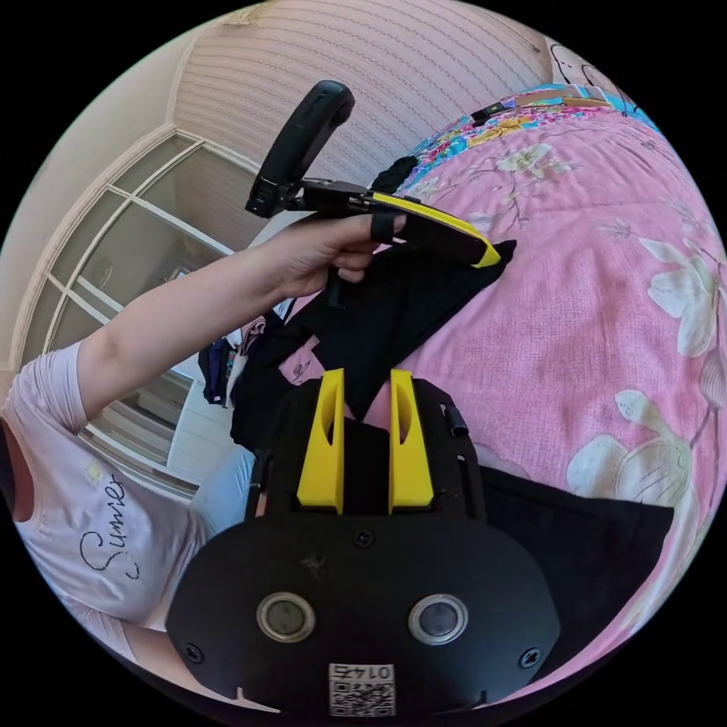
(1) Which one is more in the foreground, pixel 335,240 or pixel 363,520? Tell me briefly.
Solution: That would be pixel 363,520.
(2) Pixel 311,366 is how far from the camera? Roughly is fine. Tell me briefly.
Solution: Looks like 0.38 m.
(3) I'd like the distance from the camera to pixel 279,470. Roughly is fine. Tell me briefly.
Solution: Approximately 0.07 m.
